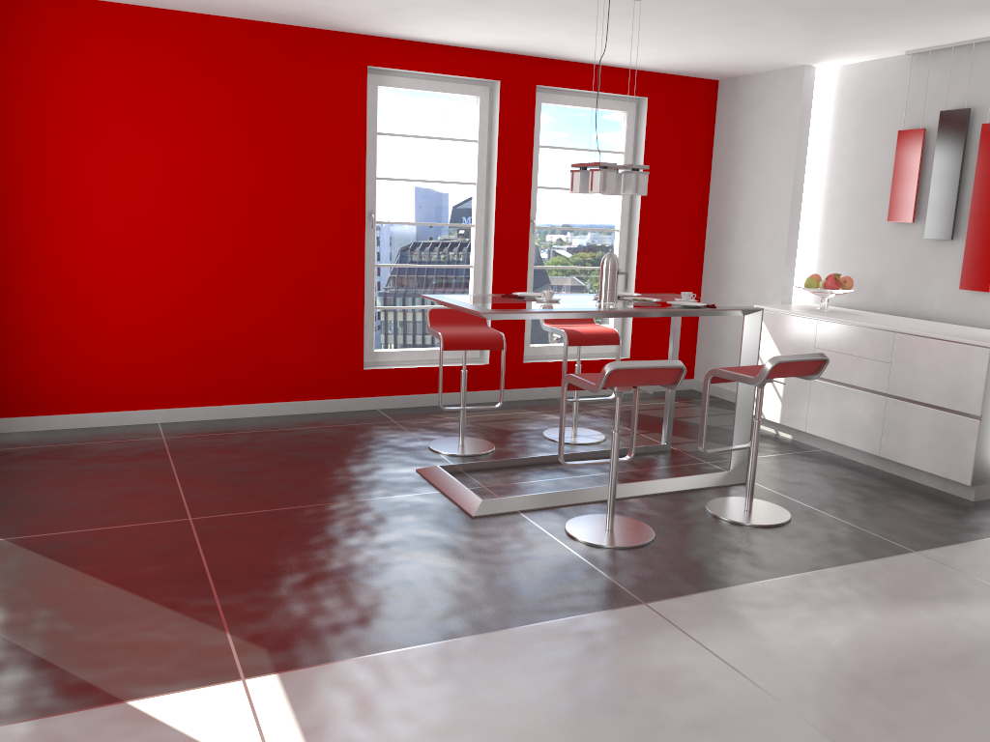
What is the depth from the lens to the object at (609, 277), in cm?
466.9
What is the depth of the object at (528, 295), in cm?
478.8
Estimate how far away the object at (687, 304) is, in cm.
462.1
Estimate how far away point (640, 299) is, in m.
4.760
